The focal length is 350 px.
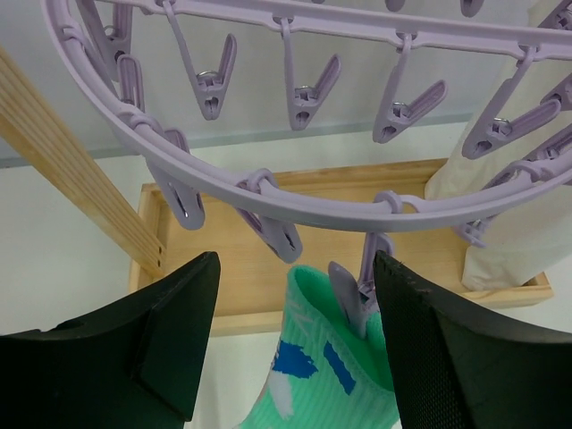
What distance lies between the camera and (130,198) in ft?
1.98

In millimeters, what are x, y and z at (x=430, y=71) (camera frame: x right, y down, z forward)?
(242, -248, 600)

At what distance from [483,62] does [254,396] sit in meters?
0.64

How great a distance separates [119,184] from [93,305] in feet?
0.71

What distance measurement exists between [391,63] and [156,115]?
41.4 cm

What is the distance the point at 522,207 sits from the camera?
0.37 m

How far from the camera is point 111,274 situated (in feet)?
1.76

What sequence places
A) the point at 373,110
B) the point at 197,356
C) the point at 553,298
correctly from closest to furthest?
1. the point at 197,356
2. the point at 553,298
3. the point at 373,110

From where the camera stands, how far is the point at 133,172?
0.63m

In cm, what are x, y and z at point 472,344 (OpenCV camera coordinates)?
(3.4, 2.4, 6.4)

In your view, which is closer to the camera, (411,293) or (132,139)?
(411,293)

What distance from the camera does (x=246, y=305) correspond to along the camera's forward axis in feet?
1.66

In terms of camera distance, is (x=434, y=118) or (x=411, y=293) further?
(x=434, y=118)

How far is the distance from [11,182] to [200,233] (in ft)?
1.24

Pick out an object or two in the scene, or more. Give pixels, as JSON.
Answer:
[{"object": "peg", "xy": [357, 286]}, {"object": "teal sock", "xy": [331, 385]}]

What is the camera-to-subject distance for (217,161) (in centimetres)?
64.2

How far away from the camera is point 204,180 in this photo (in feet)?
0.41

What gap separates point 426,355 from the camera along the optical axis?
8.8 centimetres
